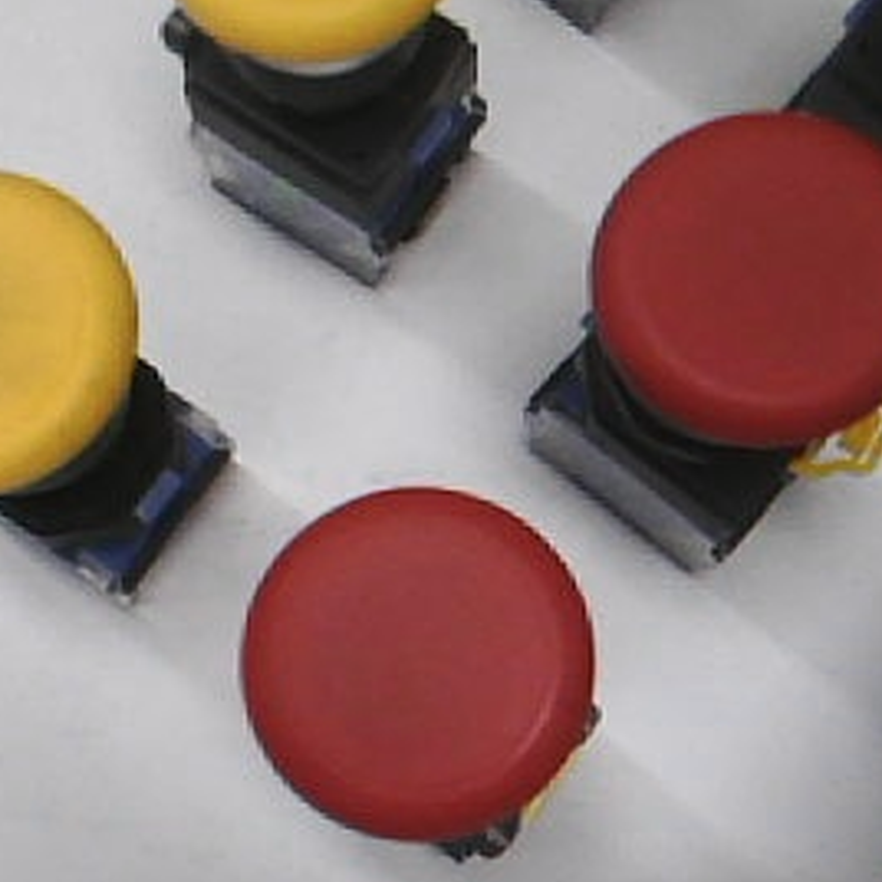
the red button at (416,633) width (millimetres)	37
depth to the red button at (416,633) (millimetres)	172
